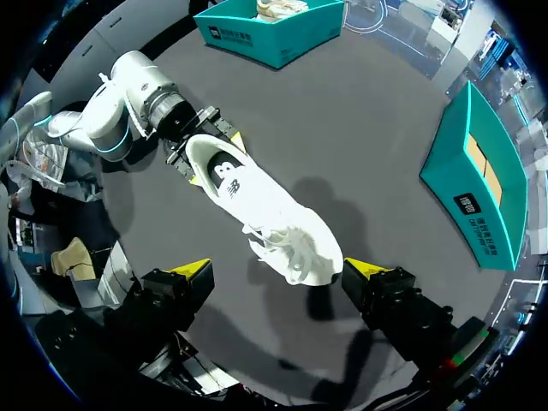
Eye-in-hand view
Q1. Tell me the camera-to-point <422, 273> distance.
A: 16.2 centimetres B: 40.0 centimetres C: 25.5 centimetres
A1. C

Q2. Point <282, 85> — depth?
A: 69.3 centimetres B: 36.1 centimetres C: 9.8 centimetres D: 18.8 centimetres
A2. B

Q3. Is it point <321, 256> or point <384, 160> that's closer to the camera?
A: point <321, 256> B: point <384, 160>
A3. A

